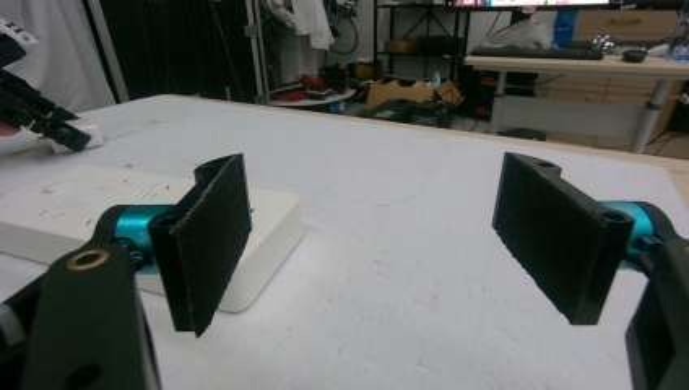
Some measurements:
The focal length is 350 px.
Query: how far away is the spot at pixel column 346, row 70 from the camera in this shot
Result: 3.332 m.
Query: Guess how far the spot at pixel column 489, row 67 is from the lens.
Result: 1.289 m.
Query: The spot at pixel column 408, row 277 or the spot at pixel column 624, row 70, farther from camera?
Result: The spot at pixel column 624, row 70.
Query: The spot at pixel column 143, row 41 is how far from the camera?
Result: 1.644 m.
Query: What's the distance from my viewpoint to the spot at pixel column 426, row 226?
Result: 0.259 m.
Query: Can you tell how far the spot at pixel column 49, row 194 is from the camera?
Result: 0.255 m.
